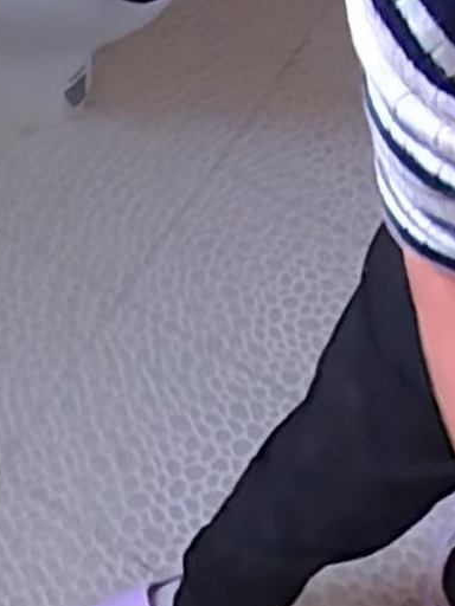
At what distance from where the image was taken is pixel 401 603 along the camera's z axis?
1282mm

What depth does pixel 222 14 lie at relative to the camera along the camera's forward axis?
1.860 meters

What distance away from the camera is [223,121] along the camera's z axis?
1683 millimetres

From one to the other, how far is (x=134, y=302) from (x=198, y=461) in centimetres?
26.1

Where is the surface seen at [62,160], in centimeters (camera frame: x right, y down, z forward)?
(-28.1, -24.1, 157.1)

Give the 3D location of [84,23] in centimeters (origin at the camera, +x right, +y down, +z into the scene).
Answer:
(-21.8, -42.8, 138.6)

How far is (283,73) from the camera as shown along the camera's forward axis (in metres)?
1.795

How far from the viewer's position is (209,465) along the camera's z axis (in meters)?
1.331

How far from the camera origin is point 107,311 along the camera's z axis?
1.432 metres

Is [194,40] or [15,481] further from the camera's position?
[194,40]

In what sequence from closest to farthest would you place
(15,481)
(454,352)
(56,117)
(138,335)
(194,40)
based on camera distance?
(454,352) < (15,481) < (138,335) < (56,117) < (194,40)

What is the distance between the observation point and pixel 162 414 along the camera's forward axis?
1.349 m

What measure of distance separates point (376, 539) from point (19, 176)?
36.73 inches

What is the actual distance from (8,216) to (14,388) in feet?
1.019

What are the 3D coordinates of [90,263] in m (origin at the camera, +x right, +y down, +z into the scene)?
(-0.214, -0.062, 1.467)

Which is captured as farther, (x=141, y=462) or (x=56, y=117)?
(x=56, y=117)

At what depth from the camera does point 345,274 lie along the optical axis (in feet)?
5.096

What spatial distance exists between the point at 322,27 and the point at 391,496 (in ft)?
4.336

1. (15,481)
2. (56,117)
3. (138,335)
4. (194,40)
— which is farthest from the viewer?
(194,40)

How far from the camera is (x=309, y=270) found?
1540mm

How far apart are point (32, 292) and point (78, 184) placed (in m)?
0.225

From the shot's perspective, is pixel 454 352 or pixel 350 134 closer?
pixel 454 352

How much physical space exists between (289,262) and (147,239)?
0.761 ft
